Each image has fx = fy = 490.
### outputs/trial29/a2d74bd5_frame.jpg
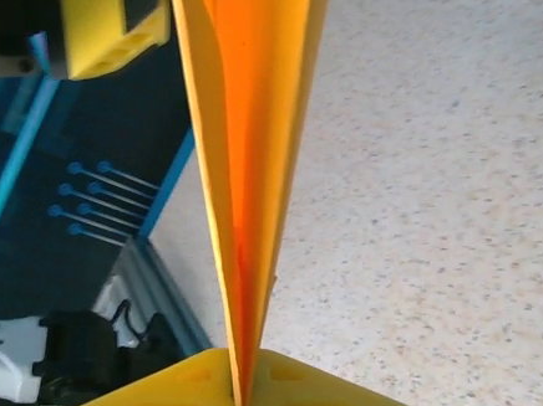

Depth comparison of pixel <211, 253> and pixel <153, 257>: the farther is pixel <153, 257>.
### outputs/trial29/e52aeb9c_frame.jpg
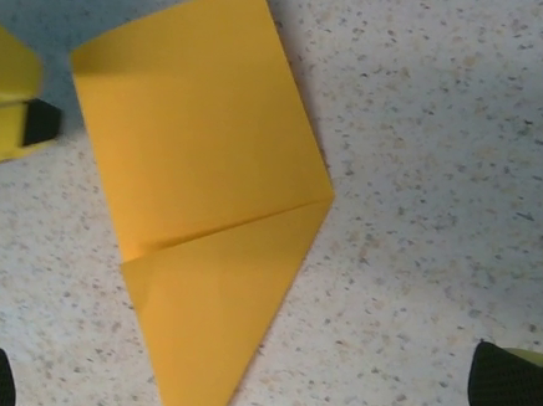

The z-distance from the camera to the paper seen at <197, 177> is 0.223 m.
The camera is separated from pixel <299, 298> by 0.204 m.
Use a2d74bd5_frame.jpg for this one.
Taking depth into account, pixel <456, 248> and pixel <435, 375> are 0.081 m apart.
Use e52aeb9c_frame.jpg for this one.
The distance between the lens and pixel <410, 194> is 0.193 m.
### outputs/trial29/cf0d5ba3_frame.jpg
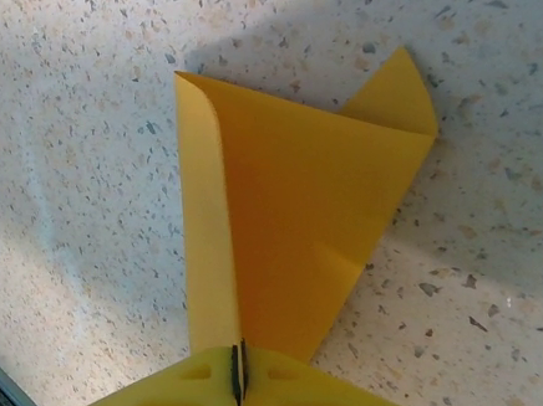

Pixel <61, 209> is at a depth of 0.224 m.
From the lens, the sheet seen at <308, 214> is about 0.116 m away.
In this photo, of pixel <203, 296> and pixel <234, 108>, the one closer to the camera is pixel <234, 108>.
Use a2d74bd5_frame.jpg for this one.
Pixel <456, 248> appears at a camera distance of 0.325 m.
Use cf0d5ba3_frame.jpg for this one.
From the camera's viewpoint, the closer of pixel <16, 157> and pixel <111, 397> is pixel <111, 397>.
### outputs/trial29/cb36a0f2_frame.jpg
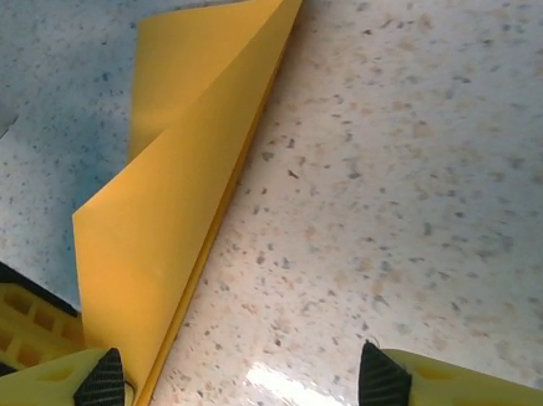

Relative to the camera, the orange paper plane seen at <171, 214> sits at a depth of 0.141 m.
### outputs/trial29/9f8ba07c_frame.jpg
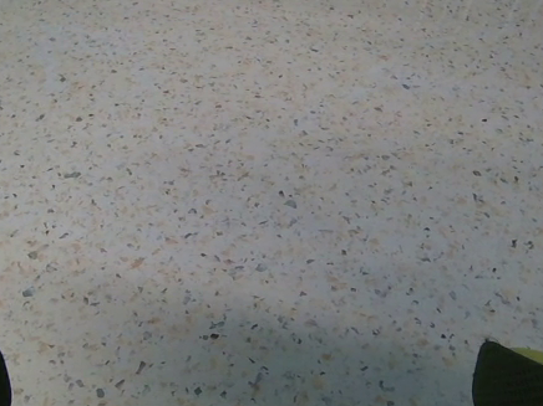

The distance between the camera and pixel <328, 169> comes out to 0.233 m.
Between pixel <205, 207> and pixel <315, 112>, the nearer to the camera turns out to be pixel <205, 207>.
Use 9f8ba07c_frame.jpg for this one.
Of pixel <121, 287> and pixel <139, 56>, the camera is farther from pixel <139, 56>.
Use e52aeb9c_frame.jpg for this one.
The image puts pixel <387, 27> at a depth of 0.208 m.
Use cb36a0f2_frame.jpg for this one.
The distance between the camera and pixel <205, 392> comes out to 0.175 m.
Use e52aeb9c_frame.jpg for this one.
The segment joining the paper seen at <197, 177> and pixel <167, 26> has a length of 0.079 m.
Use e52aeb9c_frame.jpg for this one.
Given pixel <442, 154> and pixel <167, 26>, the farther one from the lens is pixel <167, 26>.
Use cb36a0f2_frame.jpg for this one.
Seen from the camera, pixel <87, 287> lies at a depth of 0.149 m.
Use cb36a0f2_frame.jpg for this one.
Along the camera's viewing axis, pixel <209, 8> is 0.179 m out.
